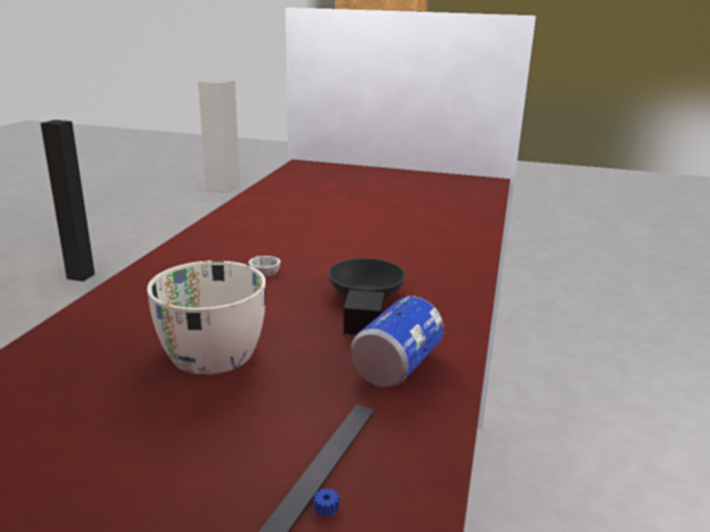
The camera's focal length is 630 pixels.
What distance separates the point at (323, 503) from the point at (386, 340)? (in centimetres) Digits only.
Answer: 20.6
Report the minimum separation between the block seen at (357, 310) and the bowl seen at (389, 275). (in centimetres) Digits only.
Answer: 0.7
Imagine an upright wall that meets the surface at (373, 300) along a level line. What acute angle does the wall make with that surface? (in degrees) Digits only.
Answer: 90
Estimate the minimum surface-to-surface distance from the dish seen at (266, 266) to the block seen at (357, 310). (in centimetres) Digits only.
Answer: 17.4
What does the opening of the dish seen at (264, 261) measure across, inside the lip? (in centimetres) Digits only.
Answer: 4.4
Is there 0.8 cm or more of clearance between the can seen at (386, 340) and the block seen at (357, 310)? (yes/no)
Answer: yes
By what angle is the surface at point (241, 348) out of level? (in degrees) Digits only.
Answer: 74
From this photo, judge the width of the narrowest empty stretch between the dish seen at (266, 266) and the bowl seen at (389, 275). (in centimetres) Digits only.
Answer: 10.1
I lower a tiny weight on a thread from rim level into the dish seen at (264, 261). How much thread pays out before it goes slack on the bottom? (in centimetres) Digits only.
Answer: 1.4
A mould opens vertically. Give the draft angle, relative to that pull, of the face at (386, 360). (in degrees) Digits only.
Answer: 0
